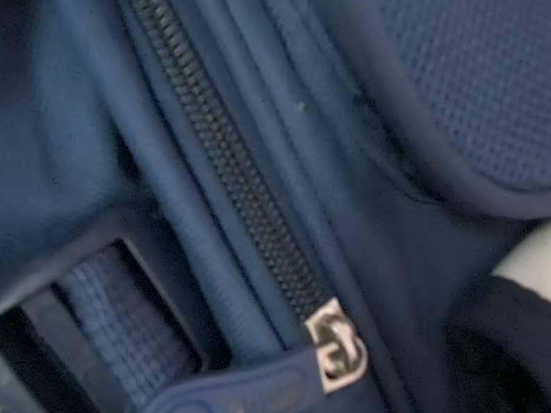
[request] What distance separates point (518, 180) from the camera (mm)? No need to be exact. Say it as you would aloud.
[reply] Eighty millimetres
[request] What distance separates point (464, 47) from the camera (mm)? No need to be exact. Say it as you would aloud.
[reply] Seventy-nine millimetres
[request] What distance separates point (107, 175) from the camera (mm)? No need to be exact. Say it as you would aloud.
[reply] Eighty-two millimetres
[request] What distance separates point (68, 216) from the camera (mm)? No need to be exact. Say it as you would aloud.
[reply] Eighty millimetres
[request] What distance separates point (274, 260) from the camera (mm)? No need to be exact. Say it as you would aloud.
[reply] Seventy-five millimetres
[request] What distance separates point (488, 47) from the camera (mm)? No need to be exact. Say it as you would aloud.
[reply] Eighty-one millimetres
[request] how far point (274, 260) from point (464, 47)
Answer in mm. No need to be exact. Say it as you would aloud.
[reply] Forty-six millimetres
